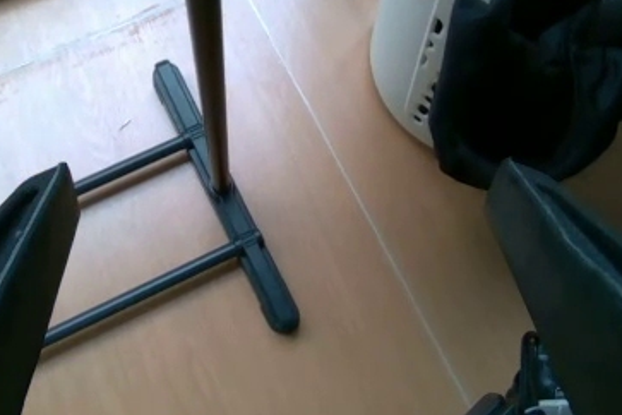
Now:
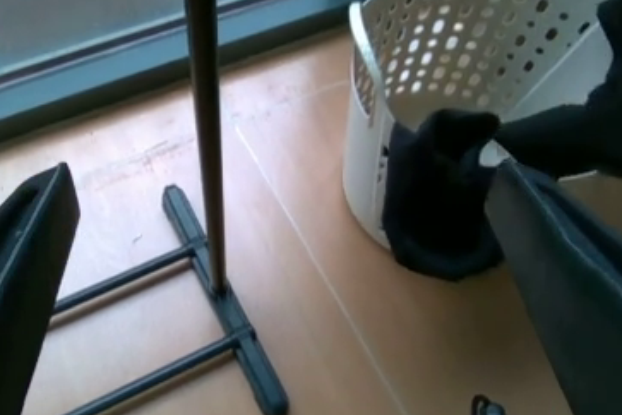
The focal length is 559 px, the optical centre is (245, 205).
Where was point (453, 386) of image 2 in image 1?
[485, 297]
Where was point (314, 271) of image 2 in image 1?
[332, 165]
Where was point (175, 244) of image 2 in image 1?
[170, 133]
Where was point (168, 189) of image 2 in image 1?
[160, 65]
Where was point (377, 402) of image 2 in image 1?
[399, 314]
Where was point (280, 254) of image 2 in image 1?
[292, 144]
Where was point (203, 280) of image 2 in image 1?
[202, 177]
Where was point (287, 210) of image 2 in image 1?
[300, 89]
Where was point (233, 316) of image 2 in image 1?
[238, 220]
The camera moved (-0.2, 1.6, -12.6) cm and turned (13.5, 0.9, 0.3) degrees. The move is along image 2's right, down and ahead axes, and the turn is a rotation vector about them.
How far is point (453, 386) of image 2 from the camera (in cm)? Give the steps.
Same point in image 1: (485, 297)
Lens distortion: small
With the camera's turn undone = (485, 297) rotated by (-13.5, -0.9, -0.3) degrees = (492, 438)
Shift in y = 438 - 386 = 52 px
Pixels from centre = 438 - 205 = 233 px
Depth = (focal length * move down - pixels from centre * move ahead) / shift = (559 * 1.6 - 233 * (-12.6)) / 52 = (894.4 - (-2935.8)) / 52 = 3830.2 / 52 = 73.7 cm
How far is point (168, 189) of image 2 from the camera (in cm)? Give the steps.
Same point in image 1: (160, 65)
Lens distortion: small
With the camera's turn undone = (160, 65) rotated by (-13.5, -0.9, -0.3) degrees = (153, 200)
Shift in x = 153 - 168 = -15 px
Pixels from centre = 153 - 245 = -92 px
Depth = (focal length * move right - pixels from centre * move ahead) / shift = (559 * (-0.2) - (-92) * (-12.6)) / (-15) = (-111.8 - 1159.2) / (-15) = -1271 / (-15) = 84.7 cm
